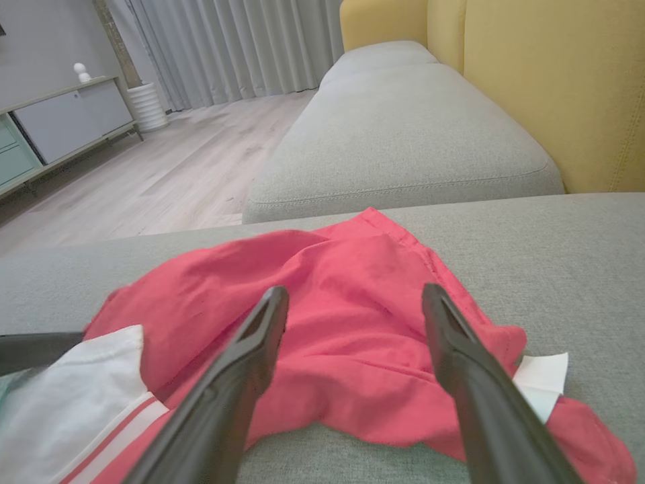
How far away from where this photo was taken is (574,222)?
0.997 ft

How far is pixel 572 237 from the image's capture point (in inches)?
11.07

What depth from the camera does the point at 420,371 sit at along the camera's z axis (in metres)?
0.17

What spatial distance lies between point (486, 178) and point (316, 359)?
0.44 meters

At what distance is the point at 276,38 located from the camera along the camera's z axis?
129.85 inches

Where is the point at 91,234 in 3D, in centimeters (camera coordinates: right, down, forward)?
(-98.3, -2.8, 148.1)

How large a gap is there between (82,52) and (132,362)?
11.425ft

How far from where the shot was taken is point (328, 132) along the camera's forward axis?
72.1 cm

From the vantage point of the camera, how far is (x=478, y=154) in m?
0.53

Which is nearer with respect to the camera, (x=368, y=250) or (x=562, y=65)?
(x=368, y=250)

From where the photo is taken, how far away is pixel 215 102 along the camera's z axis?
3729 mm

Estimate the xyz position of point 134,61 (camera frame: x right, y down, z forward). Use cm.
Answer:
(-172.5, -165.3, 325.3)

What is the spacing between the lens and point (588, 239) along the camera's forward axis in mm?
274

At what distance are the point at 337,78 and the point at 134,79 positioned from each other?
2583 mm

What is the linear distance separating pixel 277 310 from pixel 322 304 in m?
0.15

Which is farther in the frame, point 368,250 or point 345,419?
point 368,250

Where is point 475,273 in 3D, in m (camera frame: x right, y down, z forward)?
(0.125, 0.025, 0.260)

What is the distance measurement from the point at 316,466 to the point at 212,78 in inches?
158.98

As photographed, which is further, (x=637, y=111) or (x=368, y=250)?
(x=637, y=111)

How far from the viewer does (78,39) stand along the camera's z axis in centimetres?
274.2

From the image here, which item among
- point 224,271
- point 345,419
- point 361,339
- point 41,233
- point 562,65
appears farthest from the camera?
point 41,233

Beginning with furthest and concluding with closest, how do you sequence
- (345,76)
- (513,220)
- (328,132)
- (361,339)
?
(345,76)
(328,132)
(513,220)
(361,339)

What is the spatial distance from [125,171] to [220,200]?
107.6 centimetres
